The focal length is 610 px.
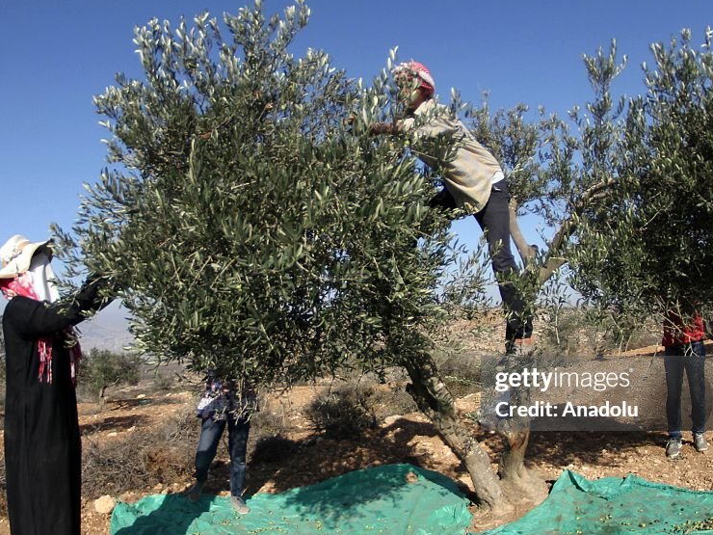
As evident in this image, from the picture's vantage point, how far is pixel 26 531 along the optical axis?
5037mm

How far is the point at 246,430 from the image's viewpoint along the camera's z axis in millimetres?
7832

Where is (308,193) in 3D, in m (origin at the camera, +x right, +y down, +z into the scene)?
(-0.35, -0.54, 4.55)

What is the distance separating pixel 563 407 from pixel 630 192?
24.8 ft

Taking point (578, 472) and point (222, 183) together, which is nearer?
point (222, 183)

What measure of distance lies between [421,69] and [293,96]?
118cm

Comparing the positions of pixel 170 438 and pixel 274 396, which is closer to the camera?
pixel 274 396

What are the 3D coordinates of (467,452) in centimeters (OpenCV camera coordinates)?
(135, 224, 732)

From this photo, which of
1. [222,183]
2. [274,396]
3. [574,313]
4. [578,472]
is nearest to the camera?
[222,183]

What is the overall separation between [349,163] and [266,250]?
1028 millimetres

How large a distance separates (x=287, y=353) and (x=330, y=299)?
0.67m

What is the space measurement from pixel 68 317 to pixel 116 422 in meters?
13.7

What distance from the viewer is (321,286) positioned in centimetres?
484

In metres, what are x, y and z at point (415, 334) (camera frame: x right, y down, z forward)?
(0.54, 0.61, 5.51)

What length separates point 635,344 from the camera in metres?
8.21

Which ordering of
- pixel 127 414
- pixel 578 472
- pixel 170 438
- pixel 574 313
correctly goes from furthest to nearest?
pixel 127 414 > pixel 170 438 > pixel 578 472 > pixel 574 313

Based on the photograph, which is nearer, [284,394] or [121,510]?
[284,394]

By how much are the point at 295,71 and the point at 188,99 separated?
98cm

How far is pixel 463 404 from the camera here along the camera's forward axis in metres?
14.5

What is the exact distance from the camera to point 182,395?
81.6 ft

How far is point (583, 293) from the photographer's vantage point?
678cm

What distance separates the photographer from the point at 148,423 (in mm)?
15838

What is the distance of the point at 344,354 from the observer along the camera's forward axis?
206 inches
